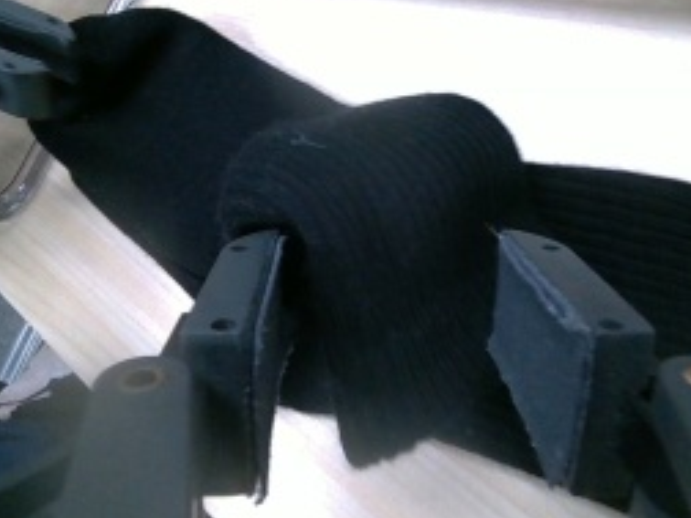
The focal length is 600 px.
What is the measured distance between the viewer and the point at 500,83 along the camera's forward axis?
0.553 ft

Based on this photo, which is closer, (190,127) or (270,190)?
(270,190)

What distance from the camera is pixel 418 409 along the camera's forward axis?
11.5 centimetres

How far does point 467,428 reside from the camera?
0.133 m

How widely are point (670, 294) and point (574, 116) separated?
0.172ft

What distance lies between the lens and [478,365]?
0.399ft

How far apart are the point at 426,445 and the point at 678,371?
0.292ft

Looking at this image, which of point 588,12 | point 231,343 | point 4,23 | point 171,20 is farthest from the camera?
point 171,20

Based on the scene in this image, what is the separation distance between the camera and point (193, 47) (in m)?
0.233

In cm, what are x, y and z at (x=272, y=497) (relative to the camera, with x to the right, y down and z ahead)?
(-2.1, 6.7, 16.9)

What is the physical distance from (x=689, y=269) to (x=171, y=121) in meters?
0.180

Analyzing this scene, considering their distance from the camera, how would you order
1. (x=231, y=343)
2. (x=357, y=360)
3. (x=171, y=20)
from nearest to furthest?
(x=231, y=343)
(x=357, y=360)
(x=171, y=20)

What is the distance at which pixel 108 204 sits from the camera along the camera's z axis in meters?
0.235

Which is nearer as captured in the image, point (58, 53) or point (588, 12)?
point (588, 12)

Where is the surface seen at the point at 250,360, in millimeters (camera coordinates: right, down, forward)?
(-11, 12, 72)

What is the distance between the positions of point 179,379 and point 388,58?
153 millimetres

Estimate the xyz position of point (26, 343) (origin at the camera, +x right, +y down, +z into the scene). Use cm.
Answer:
(-73.9, 19.6, 136.8)

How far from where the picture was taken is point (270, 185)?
110 mm

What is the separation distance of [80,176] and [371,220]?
0.603 feet

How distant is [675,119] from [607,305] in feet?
0.290

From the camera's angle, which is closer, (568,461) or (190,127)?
(568,461)

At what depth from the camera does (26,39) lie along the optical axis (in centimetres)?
21.6

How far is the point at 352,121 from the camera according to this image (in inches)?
4.85
